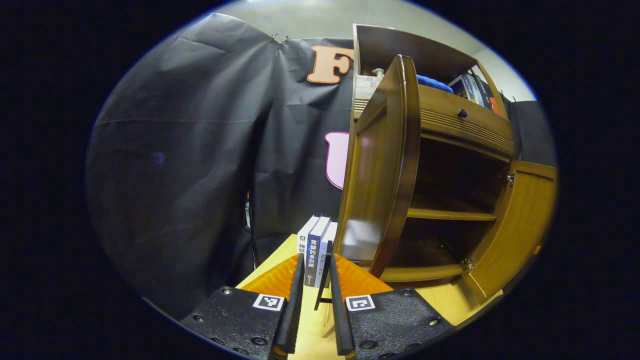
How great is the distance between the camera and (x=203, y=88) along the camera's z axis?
0.33m

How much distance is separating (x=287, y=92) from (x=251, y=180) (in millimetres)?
508

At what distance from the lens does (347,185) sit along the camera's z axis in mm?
373

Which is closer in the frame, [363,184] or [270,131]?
[363,184]

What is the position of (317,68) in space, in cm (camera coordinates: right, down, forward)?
(-1.2, -69.4, 65.1)

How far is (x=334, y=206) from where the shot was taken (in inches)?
30.50

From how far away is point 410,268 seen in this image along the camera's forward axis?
446 mm

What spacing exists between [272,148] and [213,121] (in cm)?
28.4

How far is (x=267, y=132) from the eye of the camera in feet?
2.03

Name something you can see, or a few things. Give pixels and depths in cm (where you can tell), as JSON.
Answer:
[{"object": "counter", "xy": [280, 257], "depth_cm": 62.0}, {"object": "shoe cabinet", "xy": [450, 200]}]

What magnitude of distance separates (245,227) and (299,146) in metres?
0.50

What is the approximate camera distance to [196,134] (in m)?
0.37

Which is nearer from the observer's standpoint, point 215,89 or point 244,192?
point 215,89

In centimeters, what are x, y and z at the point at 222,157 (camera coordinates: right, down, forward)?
(-32.7, -9.6, 45.9)

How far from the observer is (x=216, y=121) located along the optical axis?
0.41 m

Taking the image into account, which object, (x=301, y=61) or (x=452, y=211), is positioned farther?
(x=301, y=61)

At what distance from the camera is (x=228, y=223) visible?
0.57m

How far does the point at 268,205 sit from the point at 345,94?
0.71 m
